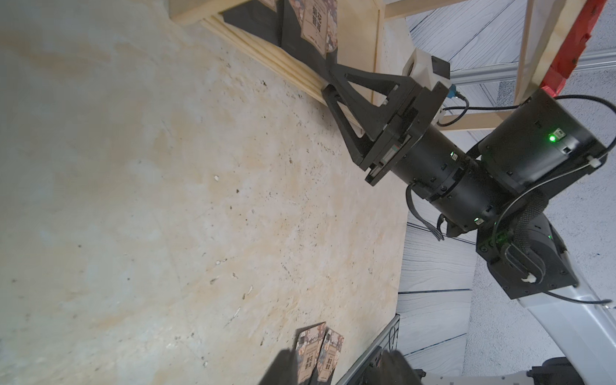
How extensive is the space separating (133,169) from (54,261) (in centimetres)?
5.6

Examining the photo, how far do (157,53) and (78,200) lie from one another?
91 mm

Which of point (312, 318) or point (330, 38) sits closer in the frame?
point (330, 38)

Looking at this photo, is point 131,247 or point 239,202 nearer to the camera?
point 131,247

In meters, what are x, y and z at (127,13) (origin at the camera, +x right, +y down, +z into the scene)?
(-0.097, -0.090, 0.156)

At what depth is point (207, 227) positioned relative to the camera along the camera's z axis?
0.199 meters

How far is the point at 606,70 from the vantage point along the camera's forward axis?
0.548 metres

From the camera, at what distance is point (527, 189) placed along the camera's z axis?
0.191 meters

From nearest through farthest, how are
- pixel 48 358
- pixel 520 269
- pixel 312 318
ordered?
pixel 48 358 → pixel 520 269 → pixel 312 318

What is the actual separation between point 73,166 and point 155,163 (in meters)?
0.037

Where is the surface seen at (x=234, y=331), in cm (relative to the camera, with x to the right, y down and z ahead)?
(-6.7, 12.1, 22.5)

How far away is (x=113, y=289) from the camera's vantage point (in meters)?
0.152

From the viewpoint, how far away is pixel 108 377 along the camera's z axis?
0.495 feet

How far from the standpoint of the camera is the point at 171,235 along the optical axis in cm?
17.8

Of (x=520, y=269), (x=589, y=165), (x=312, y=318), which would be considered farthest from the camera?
(x=312, y=318)

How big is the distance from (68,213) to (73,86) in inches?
2.31

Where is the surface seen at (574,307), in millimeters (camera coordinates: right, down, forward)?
(268, 107, 212)

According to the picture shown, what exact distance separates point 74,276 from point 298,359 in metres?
0.258

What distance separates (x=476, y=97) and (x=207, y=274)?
0.838m

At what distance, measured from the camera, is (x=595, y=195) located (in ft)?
1.741

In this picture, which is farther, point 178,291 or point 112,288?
point 178,291

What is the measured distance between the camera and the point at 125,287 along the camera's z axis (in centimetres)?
15.7

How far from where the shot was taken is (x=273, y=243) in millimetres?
260
